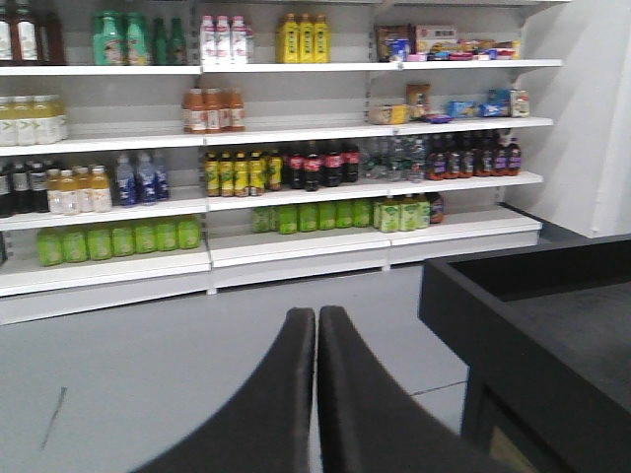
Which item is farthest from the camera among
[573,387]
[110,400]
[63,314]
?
[63,314]

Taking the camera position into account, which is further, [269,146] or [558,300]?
[269,146]

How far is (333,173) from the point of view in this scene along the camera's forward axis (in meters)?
2.373

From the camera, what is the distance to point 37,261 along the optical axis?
219.6 centimetres

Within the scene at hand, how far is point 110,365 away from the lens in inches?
67.66

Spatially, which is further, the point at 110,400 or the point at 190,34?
the point at 190,34

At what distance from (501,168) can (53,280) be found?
216.5 centimetres

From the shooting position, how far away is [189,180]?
95.11 inches

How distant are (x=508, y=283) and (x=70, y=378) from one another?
149.4cm

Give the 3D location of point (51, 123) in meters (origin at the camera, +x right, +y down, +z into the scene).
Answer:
(-1.017, -0.385, 1.921)

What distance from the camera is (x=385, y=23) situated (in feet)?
7.918

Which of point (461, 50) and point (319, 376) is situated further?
point (461, 50)

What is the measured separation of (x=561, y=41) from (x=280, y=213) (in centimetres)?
171.1

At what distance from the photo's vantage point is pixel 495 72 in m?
2.695

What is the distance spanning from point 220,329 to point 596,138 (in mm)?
1992

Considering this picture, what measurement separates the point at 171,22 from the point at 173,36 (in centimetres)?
6.3

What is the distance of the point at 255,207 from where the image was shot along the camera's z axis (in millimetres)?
2433

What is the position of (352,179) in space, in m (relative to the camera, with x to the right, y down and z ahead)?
(0.200, -0.214, 2.465)

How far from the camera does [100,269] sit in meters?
2.118

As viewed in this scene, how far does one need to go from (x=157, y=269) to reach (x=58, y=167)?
59.9cm

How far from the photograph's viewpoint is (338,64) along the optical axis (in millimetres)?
2171

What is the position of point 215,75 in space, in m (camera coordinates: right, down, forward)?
(-0.449, -0.678, 2.258)

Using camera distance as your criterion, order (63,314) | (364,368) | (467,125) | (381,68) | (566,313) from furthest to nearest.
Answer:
(467,125), (381,68), (63,314), (566,313), (364,368)
